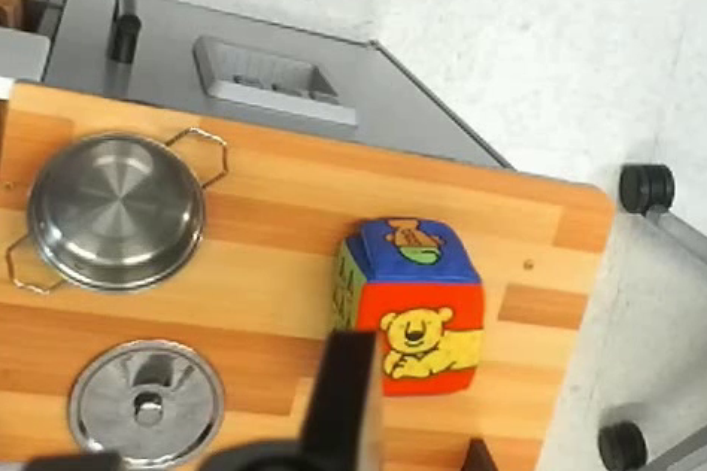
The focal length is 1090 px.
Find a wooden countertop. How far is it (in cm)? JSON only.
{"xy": [270, 368], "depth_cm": 73.2}
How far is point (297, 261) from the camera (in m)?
0.708
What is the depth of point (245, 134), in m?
0.669
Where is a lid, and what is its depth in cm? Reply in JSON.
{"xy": [145, 404], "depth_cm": 70.9}
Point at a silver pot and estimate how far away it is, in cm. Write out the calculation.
Pixel: (118, 212)
Edge pixels: (115, 133), (118, 291)
Apparent size = √((118 - 115)² + (291 - 133)²) = 158 px
Real size ≈ 9.1 cm
Depth = focal length × real size / apparent size = 1090 × 9.1 / 158 = 62.8 cm
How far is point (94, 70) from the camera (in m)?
0.707
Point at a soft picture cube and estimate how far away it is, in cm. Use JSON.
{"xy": [412, 306], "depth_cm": 62.4}
